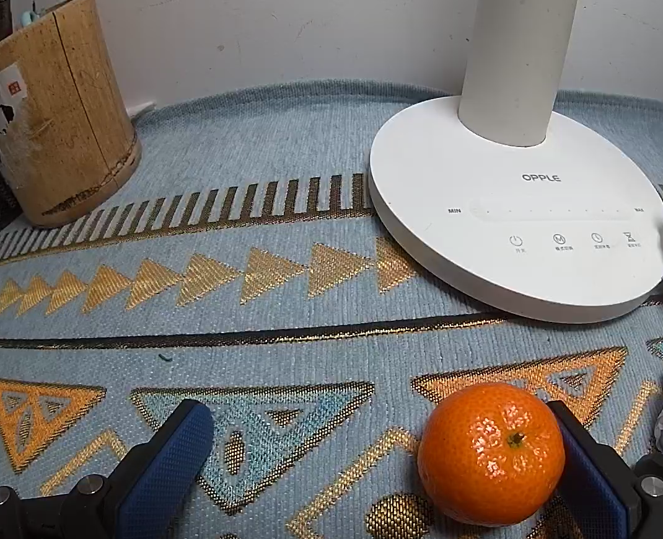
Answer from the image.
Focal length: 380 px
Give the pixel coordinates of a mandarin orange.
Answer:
<492, 454>
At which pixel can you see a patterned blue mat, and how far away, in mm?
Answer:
<275, 314>, 200 mm
